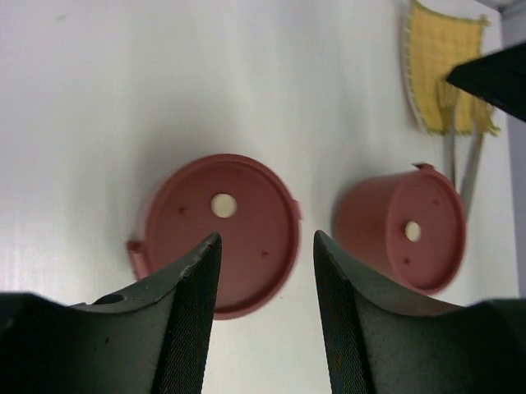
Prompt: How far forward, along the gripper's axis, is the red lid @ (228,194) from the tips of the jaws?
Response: ~10.7 centimetres.

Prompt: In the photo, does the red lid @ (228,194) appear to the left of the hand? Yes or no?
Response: Yes.

